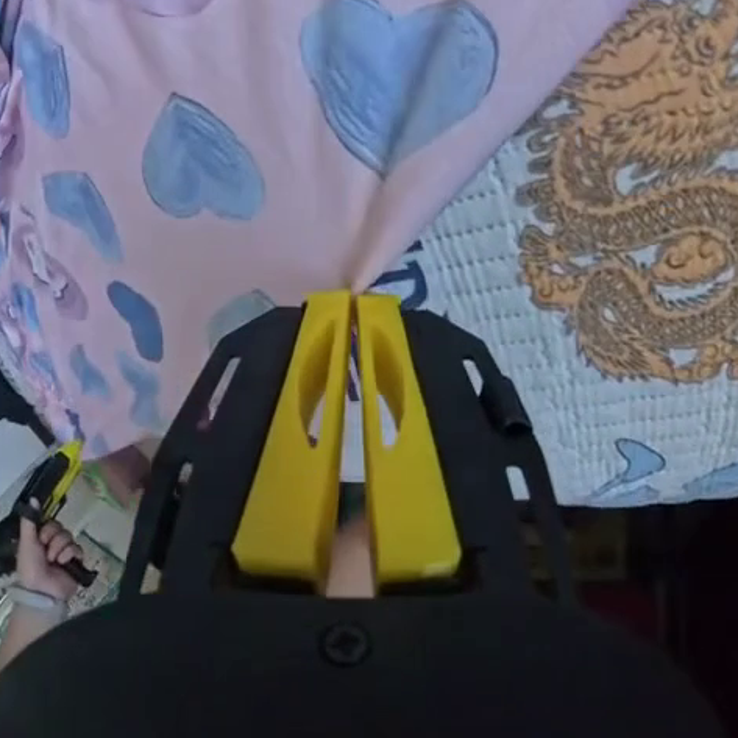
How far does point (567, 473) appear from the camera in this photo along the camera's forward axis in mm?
196

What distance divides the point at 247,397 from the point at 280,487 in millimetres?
22

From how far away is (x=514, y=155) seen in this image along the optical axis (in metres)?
0.121

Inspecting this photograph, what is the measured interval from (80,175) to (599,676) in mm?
288

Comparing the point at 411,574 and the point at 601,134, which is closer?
the point at 411,574

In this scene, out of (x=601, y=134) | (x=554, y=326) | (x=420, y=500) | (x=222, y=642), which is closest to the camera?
(x=222, y=642)

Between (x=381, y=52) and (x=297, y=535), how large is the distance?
0.130 meters

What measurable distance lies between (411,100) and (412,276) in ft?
0.215

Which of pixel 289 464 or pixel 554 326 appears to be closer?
pixel 289 464

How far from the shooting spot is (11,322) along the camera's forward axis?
383 mm

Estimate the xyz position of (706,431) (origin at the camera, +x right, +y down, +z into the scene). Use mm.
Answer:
(137, 30, 150)

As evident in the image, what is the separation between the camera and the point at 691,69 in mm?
83

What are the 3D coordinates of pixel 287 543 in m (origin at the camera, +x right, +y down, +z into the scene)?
(-0.012, 0.028, 0.066)

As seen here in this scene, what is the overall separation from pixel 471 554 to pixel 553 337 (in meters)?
0.111

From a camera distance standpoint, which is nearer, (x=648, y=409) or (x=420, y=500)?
(x=420, y=500)

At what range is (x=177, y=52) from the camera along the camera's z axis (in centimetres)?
13.4

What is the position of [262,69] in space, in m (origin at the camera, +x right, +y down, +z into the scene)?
(-0.037, -0.103, 0.128)

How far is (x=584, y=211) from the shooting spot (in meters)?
0.123

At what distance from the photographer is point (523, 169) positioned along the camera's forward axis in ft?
0.403

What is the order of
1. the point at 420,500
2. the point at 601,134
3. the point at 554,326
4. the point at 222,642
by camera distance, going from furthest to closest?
the point at 554,326, the point at 601,134, the point at 420,500, the point at 222,642

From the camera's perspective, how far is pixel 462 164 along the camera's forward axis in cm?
12.5

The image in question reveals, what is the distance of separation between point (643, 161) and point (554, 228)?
0.117 ft

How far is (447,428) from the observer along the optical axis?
83 mm
